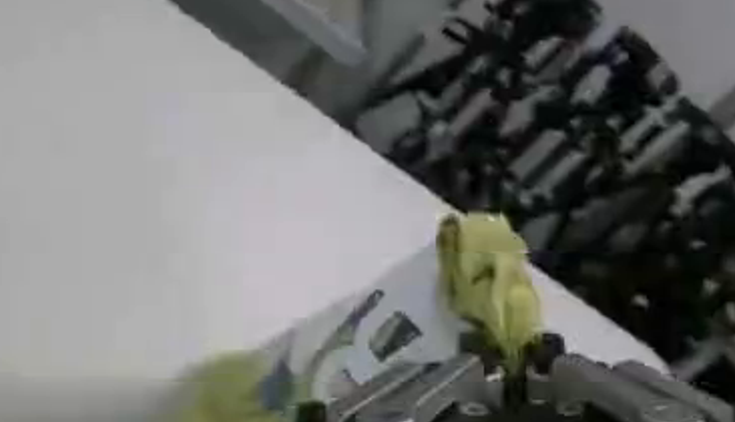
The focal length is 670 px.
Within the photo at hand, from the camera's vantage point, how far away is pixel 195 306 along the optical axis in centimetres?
37.1

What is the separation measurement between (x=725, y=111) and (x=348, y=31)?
1334mm

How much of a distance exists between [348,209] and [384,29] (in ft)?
2.016

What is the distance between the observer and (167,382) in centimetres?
32.6

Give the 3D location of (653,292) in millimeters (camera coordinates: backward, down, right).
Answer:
(-1575, 205, 712)

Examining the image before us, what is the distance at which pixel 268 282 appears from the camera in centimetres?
42.6

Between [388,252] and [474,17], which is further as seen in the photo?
[474,17]

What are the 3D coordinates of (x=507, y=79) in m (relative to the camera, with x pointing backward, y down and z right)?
(-1.202, -0.244, 0.260)

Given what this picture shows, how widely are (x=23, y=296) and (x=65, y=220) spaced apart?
0.055 metres

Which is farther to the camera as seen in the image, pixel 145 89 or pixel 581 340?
pixel 581 340

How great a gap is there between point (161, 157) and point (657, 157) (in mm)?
1381

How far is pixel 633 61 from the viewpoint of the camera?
4.248 ft

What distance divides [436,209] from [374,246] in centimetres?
15.6

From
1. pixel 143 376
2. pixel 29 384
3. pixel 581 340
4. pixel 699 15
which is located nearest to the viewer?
pixel 29 384

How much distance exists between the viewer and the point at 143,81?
484 millimetres

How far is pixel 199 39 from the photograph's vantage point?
582 millimetres

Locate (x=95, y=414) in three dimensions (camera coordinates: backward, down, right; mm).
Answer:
(-292, 83, -109)

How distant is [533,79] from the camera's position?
1.153 meters

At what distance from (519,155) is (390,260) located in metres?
0.904

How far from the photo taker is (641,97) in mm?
1322

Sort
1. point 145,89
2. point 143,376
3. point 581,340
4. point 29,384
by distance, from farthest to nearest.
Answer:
point 581,340
point 145,89
point 143,376
point 29,384

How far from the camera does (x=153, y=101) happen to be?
0.475 meters

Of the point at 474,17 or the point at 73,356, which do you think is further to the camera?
the point at 474,17
